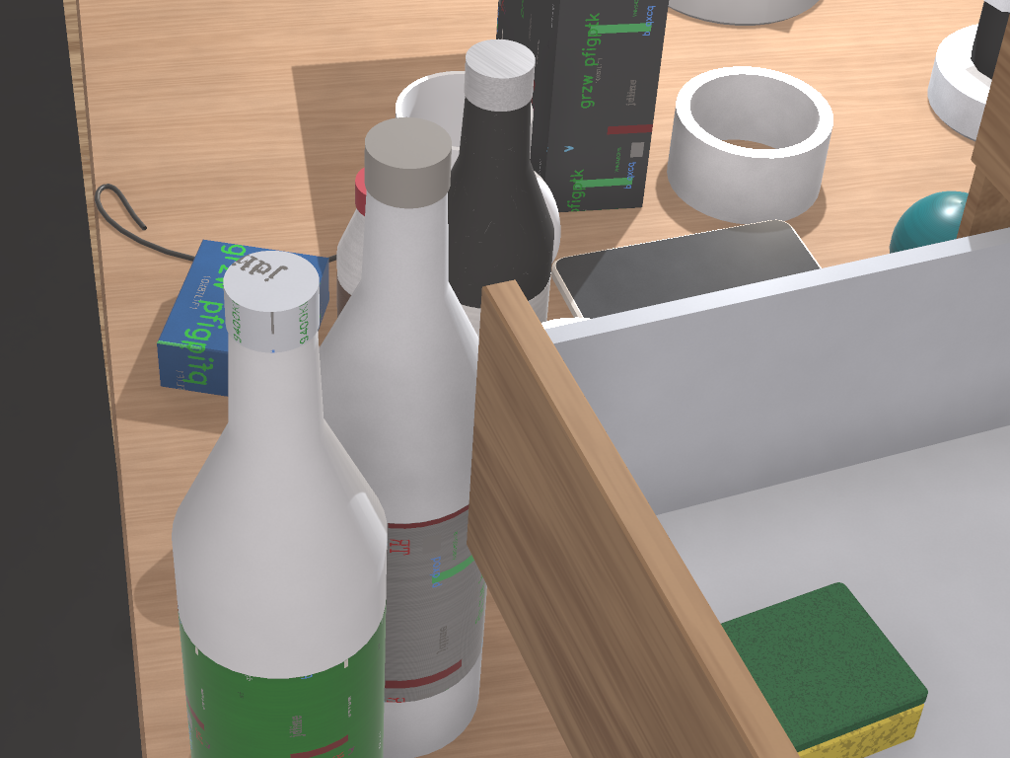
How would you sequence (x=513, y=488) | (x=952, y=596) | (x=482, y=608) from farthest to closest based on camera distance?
(x=482, y=608), (x=952, y=596), (x=513, y=488)

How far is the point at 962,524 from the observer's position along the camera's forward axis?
2.502 ft

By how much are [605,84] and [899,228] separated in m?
0.180

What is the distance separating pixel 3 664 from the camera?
1.851m

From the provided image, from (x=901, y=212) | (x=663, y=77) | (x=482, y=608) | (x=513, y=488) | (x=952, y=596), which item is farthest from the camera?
(x=663, y=77)

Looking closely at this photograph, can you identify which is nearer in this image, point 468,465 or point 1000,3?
point 468,465

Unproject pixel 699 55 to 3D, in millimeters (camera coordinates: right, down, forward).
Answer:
(126, -209, 1266)

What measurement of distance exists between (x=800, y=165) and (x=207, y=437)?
0.377 meters

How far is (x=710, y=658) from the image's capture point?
0.542 m

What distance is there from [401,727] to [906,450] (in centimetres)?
24.3

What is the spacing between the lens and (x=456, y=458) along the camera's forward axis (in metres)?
0.731

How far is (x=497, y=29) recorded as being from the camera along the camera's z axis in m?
1.242

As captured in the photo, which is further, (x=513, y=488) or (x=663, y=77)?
(x=663, y=77)

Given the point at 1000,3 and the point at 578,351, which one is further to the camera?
the point at 1000,3

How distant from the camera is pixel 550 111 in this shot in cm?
108.5

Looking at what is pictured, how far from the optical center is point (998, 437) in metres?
0.800

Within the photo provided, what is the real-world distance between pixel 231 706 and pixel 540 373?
181mm

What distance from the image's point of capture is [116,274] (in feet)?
3.525

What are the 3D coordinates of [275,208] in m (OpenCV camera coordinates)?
(-0.132, -0.098, 1.125)

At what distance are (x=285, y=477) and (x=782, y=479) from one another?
221 mm

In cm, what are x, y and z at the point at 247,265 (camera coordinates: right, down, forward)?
(-8.2, -3.6, 61.9)

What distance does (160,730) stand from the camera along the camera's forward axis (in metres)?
0.852

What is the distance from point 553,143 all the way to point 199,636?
19.19 inches
